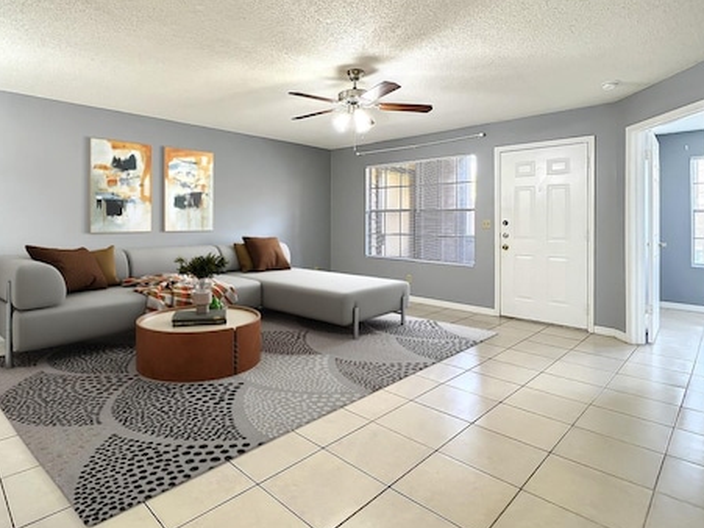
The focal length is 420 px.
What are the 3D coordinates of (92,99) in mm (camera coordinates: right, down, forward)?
(-2570, -1629, 3751)

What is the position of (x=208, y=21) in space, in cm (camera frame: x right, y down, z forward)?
(-85, -143, 225)

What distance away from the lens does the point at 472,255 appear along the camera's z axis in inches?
217

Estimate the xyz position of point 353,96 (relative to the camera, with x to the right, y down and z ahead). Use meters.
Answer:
(0.00, -1.34, 3.20)

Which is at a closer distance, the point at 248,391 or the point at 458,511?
the point at 458,511

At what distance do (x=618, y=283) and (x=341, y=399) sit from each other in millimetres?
3200

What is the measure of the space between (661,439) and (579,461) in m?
0.60

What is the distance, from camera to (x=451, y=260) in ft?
18.8

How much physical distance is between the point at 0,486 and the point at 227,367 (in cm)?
138

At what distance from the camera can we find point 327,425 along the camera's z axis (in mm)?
2441

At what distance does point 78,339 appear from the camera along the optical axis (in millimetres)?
3258

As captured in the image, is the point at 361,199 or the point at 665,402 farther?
the point at 361,199

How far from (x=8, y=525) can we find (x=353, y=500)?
1.32 m

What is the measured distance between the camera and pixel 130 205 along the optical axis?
14.6 feet

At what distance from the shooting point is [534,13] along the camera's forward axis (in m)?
2.31

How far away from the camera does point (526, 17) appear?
7.76ft

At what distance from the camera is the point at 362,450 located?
221 cm

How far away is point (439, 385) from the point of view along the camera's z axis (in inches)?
121

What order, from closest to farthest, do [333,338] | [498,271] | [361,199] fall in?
[333,338] < [498,271] < [361,199]

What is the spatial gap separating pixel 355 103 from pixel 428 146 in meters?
2.62

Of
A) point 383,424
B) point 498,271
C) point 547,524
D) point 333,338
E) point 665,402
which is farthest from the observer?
point 498,271

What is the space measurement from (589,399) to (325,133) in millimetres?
4128

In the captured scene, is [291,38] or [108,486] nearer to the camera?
[108,486]
